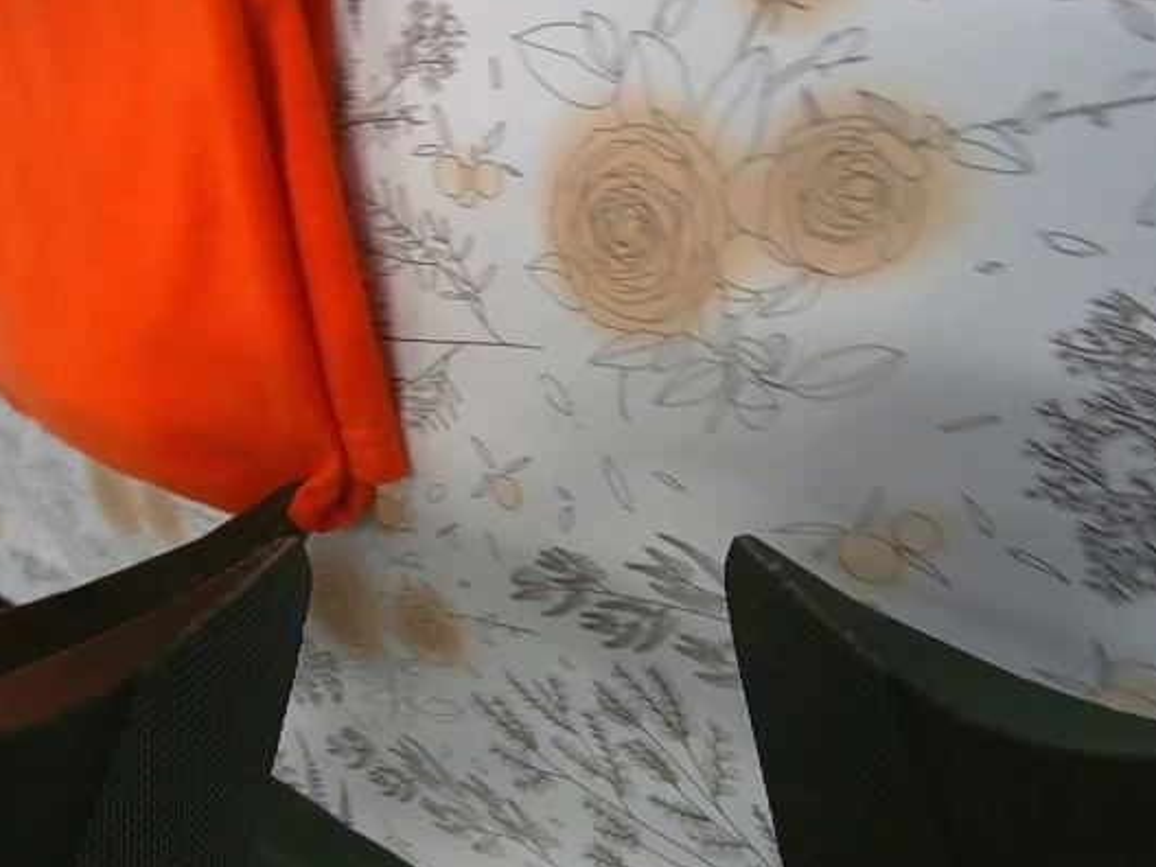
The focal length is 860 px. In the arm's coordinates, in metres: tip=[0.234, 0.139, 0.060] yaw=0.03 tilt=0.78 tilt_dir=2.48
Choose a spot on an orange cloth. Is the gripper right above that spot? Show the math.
Orange cloth: at (97, 84)
Where the gripper would land: (657, 460)
Error right in the picture ≈ -0.150 m
Error up in the picture ≈ 0.075 m
Picture right, in the arm's axes = (cos(yaw), sin(yaw)) = (cos(0.03), sin(0.03)) = (1.000, 0.030)
Picture up, in the arm's axes = (-sin(yaw), cos(yaw)) = (-0.030, 1.000)
Move = error right * picture right + error up * picture up = -0.150 * (1.000, 0.030) + 0.075 * (-0.030, 1.000) = (-0.152, 0.070) m
New position = tip + move = (0.234, 0.139) + (-0.152, 0.070) = (0.082, 0.209) m
Distance to move = sqrt((-0.152)^2 + 0.070^2) = 0.167 m
Lined up (within 0.02 m)? 0.167 >= 0.02, so no
